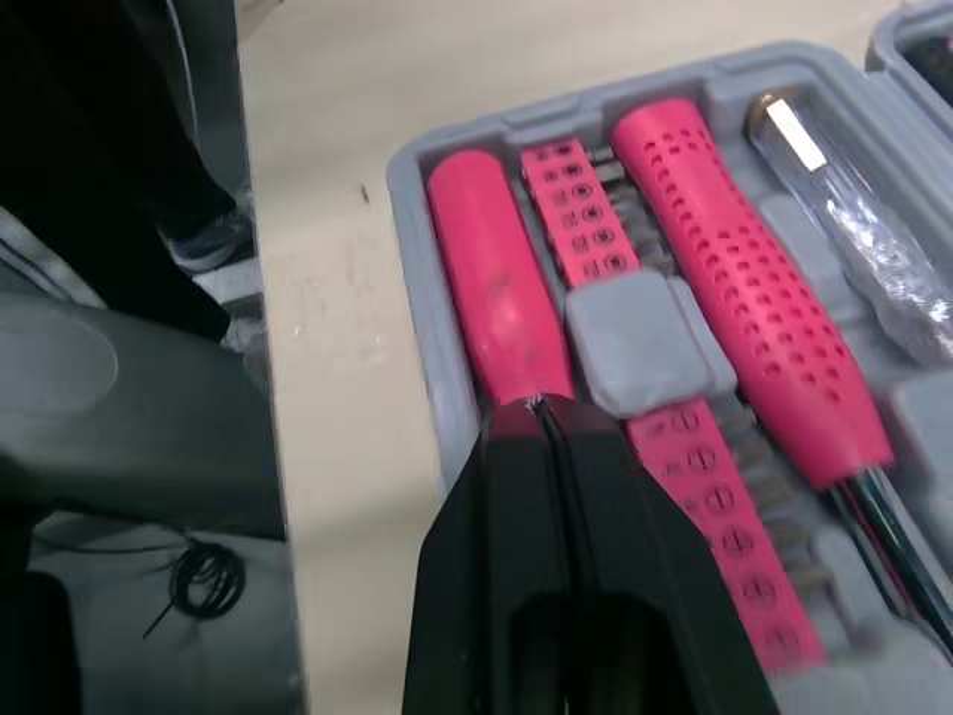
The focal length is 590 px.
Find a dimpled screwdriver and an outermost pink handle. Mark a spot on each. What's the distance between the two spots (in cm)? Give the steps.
Dimpled screwdriver: at (745, 285), depth: about 12.1 cm
Outermost pink handle: at (499, 306), depth: about 12.9 cm
Gap in the image plane: about 5.1 cm
Depth gap = 12.9 - 12.1 = 0.8 cm
Total distance = sqrt(gap in the image plane^2 + depth gap^2) = sqrt(5.1^2 + 0.8^2) = 5.2 cm
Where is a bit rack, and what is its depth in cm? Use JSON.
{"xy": [596, 224], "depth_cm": 14.0}
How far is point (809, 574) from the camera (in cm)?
10.0
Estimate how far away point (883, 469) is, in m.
0.110
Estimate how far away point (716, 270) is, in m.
0.125
